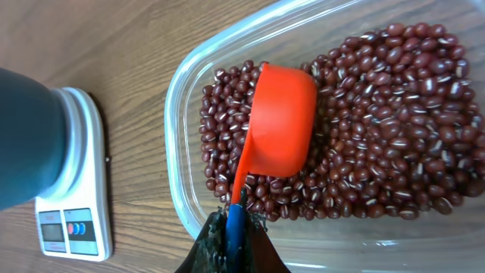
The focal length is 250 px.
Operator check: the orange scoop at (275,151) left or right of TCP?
right

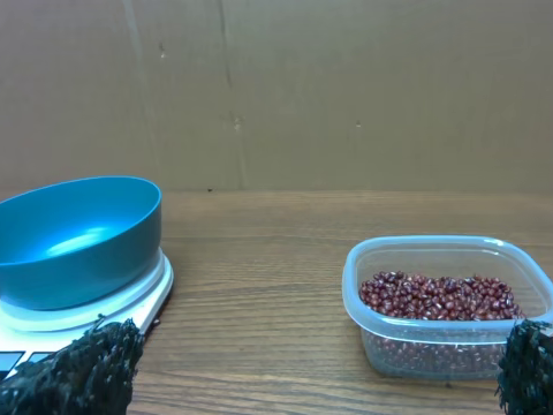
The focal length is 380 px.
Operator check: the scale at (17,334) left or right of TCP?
left

